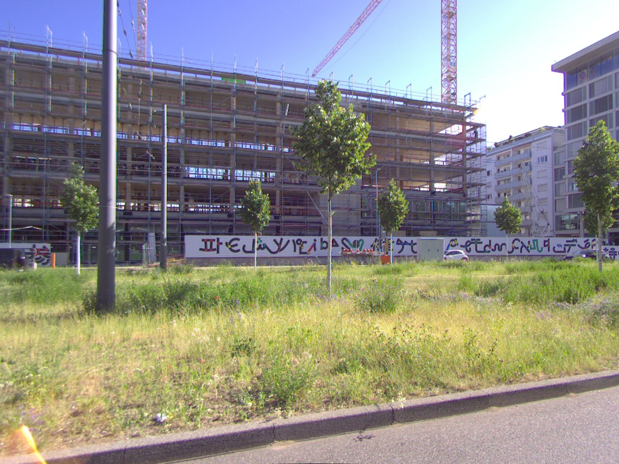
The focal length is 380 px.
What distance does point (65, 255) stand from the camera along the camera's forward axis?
122 feet

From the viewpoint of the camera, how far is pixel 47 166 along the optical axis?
43358 mm

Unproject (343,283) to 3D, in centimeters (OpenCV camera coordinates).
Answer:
(115, 166, 1277)

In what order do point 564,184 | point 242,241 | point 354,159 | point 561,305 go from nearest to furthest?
point 561,305
point 354,159
point 242,241
point 564,184

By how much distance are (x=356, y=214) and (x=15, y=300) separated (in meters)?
41.4

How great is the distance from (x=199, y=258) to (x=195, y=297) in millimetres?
29500

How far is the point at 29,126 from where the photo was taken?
4285 centimetres

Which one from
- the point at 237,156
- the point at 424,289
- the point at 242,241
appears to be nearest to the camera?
the point at 424,289

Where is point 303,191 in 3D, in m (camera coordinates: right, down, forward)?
(-0.75, -5.03, 49.91)

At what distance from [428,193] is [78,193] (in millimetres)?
40205

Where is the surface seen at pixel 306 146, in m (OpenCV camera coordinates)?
(-0.07, -2.16, 9.99)

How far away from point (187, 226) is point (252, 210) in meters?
21.1

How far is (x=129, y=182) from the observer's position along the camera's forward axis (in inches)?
1637

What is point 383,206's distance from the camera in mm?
26324

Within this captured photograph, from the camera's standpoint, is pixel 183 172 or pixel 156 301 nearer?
pixel 156 301

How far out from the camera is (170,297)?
27.0 ft

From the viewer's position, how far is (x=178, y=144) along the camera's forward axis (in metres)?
41.9

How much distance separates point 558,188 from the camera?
76.8m

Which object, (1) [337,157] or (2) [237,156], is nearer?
(1) [337,157]

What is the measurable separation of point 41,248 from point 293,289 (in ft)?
117

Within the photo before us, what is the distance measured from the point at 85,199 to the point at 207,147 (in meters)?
23.2

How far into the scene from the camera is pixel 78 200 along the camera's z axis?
21.1m

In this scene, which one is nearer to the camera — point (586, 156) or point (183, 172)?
point (586, 156)
